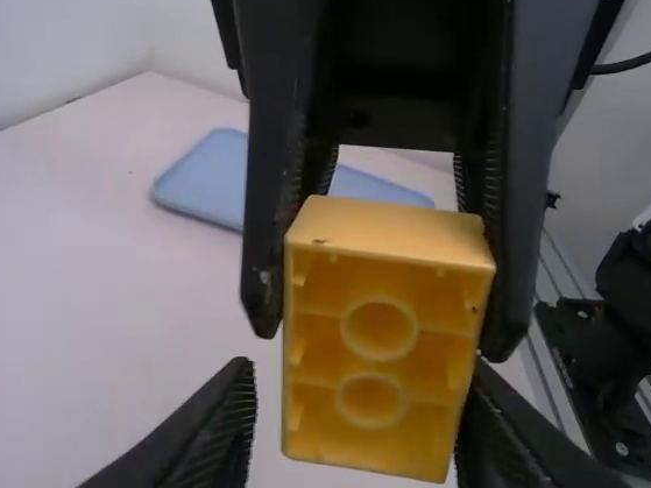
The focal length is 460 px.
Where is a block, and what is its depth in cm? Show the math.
Position in the image: (389, 281)
Endpoints: (285, 324), (474, 351)
Size in the image = √((474 − 285)² + (351 − 324)²) = 191 px
True size ≈ 3.1 cm
Depth = focal length × true size ÷ size in the image = 460 × 3.1 ÷ 191 = 7.5 cm
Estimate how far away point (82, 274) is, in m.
0.40
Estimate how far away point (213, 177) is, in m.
0.62
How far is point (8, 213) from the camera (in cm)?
43.6
